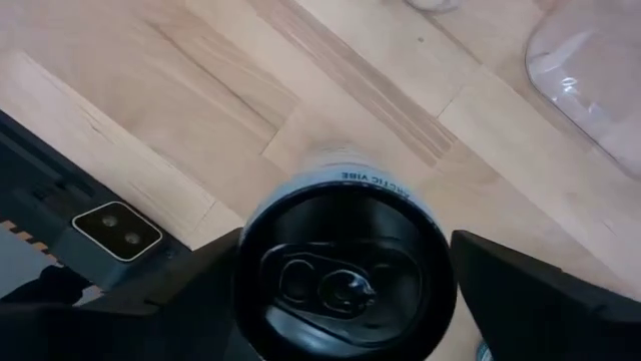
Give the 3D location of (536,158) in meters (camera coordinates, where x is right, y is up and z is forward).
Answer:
(0.150, 0.017, 0.225)

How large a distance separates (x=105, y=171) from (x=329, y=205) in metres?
0.225

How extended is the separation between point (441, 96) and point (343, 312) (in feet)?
0.598

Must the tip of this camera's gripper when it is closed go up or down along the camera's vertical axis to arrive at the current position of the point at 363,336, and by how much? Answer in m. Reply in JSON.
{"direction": "down", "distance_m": 0.020}

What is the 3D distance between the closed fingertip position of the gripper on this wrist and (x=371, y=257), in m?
0.033

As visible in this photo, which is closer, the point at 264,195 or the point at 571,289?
the point at 571,289

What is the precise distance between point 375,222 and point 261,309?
0.117ft

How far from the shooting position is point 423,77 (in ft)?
0.711

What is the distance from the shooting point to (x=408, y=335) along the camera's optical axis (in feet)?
0.264

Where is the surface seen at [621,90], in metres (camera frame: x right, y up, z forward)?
(0.200, 0.062, 0.215)

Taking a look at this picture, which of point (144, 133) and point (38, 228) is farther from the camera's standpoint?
point (144, 133)

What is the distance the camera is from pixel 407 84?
218mm

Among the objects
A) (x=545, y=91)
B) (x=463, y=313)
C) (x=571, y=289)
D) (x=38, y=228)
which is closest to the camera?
(x=571, y=289)

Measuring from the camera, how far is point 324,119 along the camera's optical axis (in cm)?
22.3

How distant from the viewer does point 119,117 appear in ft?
0.743

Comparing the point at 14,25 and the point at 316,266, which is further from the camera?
the point at 14,25

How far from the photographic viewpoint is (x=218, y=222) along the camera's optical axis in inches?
9.42

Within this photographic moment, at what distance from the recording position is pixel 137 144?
0.753 feet

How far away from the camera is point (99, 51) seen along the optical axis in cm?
21.8

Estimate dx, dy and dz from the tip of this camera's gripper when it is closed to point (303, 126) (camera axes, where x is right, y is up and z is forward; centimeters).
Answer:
(-2.3, 5.7, 11.5)

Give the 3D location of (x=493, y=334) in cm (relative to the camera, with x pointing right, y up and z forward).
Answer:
(4.5, -4.0, 8.4)

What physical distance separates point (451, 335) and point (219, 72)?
260 mm

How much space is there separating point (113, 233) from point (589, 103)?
0.324m

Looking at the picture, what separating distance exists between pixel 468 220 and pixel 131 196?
246 millimetres

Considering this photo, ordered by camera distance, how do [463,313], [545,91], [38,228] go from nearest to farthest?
[38,228] < [545,91] < [463,313]

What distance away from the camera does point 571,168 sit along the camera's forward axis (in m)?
0.225

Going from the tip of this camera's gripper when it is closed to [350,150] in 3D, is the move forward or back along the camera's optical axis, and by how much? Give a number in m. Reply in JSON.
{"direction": "forward", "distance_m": 0.117}
